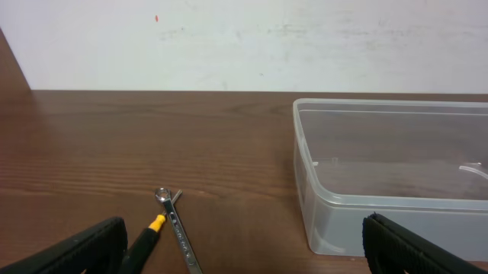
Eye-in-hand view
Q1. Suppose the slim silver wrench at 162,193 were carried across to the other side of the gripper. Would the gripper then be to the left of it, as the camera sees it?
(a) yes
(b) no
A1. a

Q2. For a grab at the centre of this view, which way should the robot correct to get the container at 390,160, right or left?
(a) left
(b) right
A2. b

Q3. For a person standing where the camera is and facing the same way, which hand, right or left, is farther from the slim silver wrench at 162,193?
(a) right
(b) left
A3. a

